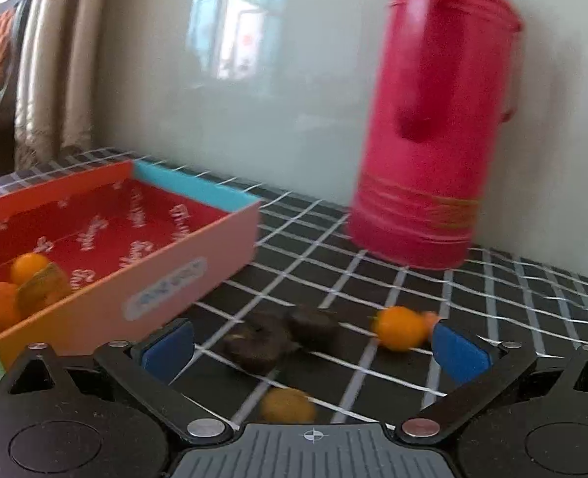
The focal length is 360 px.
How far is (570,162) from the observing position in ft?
1.223

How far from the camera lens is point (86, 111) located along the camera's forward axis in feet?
2.020

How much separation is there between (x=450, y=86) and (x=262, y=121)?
1.039ft

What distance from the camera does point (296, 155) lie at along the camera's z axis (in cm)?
53.2

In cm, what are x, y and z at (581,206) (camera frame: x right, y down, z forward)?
(38.3, -4.2, 38.0)

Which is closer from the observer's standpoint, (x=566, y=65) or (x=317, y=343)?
(x=317, y=343)

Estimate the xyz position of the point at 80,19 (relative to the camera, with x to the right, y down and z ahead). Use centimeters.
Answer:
(-41.2, -41.0, 51.7)

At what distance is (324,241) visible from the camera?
15.12 inches

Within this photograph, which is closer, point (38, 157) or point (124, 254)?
point (124, 254)

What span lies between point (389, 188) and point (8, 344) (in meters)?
0.333

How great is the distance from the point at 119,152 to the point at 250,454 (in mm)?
669

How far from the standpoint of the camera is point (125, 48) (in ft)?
1.991

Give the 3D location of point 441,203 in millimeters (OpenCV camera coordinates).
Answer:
(141, -34, 334)

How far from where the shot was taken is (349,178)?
1.668 ft

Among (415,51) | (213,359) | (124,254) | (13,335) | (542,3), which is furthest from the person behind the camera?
(542,3)

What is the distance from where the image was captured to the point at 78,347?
157mm

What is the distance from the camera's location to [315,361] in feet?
0.723

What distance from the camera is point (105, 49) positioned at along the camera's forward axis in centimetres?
61.9

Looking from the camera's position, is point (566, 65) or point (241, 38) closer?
point (566, 65)

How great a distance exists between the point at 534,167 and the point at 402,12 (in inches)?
10.44

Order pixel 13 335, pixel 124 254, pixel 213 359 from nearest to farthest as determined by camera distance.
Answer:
1. pixel 13 335
2. pixel 213 359
3. pixel 124 254

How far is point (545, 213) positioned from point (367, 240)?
26.0cm
